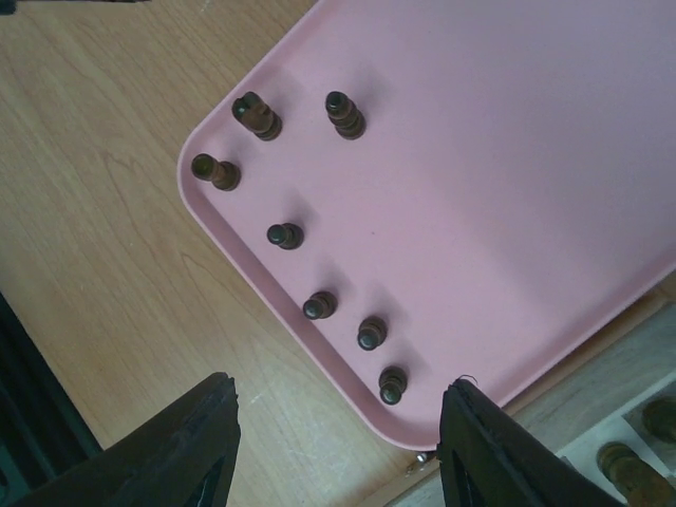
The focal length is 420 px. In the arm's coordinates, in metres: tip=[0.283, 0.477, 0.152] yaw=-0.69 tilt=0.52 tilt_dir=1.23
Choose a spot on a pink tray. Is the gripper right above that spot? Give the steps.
Pink tray: at (496, 217)
Spot straight below the gripper: (391, 325)
Offset right in the image ≈ 0.055 m
Offset up in the image ≈ 0.058 m
Image right, in the arm's axes = (cos(yaw), sin(yaw)) = (cos(-0.69), sin(-0.69)) = (0.771, -0.637)
Image up, in the arm's axes = (-sin(yaw), cos(yaw)) = (0.637, 0.771)
Move = offset right * image right + offset up * image up = 0.055 * (0.771, -0.637) + 0.058 * (0.637, 0.771) = (0.079, 0.010) m
Goal = tip + move = (0.283, 0.477) + (0.079, 0.010) = (0.362, 0.487) m
Distance to move = sqrt(0.079^2 + 0.010^2) = 0.080 m
Lined up (within 0.02 m)? 0.080 >= 0.02, so no
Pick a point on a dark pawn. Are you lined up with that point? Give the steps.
Dark pawn: at (349, 120)
Spot straight below the gripper: (391, 325)
Offset right in the image ≈ -0.018 m
Offset up in the image ≈ 0.103 m
Image right, in the arm's axes = (cos(yaw), sin(yaw)) = (cos(-0.69), sin(-0.69)) = (0.771, -0.637)
Image up, in the arm's axes = (-sin(yaw), cos(yaw)) = (0.637, 0.771)
Move = offset right * image right + offset up * image up = -0.018 * (0.771, -0.637) + 0.103 * (0.637, 0.771) = (0.052, 0.091) m
Goal = tip + move = (0.283, 0.477) + (0.052, 0.091) = (0.335, 0.568) m
Distance to move = sqrt(0.052^2 + 0.091^2) = 0.105 m
Lined up (within 0.02 m)? 0.105 >= 0.02, so no
